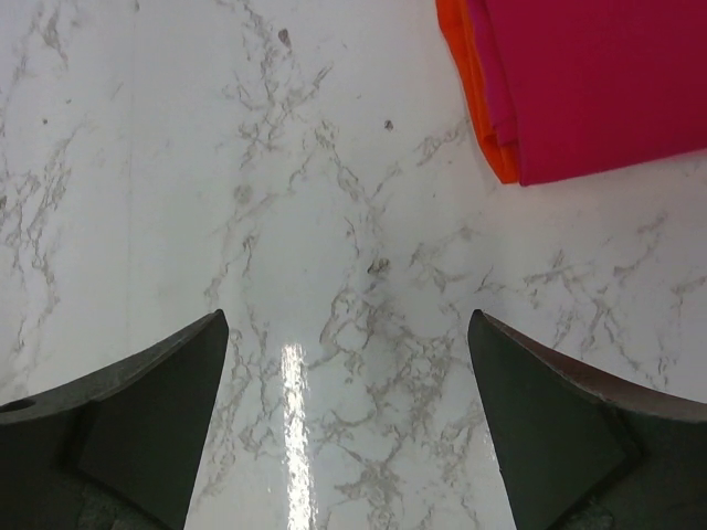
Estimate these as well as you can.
Question: Is the pointing axis of your fingers within 3 centimetres of the orange cloth @ x=504, y=166?
[a] Yes [b] No
Answer: [b]

